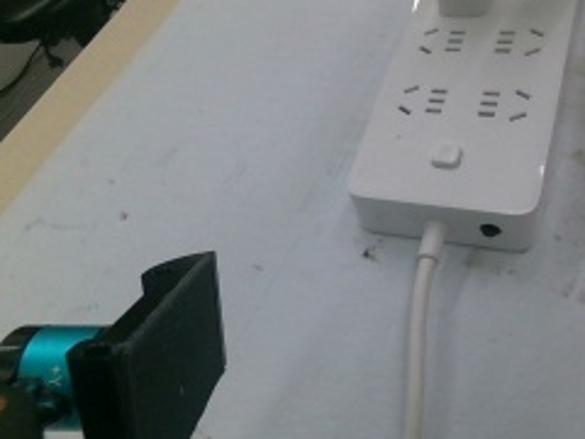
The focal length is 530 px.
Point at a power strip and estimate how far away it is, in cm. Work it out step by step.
Position in the image: (454, 149)
Endpoints: (382, 90), (552, 123)
Span in pixels = √((552 - 382)² + (123 - 90)²) = 173 px
Actual span ≈ 8.5 cm
Depth = focal length · actual span / span in pixels = 530 · 8.5 / 173 = 26.0 cm
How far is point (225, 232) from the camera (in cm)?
28.6
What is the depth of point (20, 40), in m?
1.02
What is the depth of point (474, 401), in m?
0.21
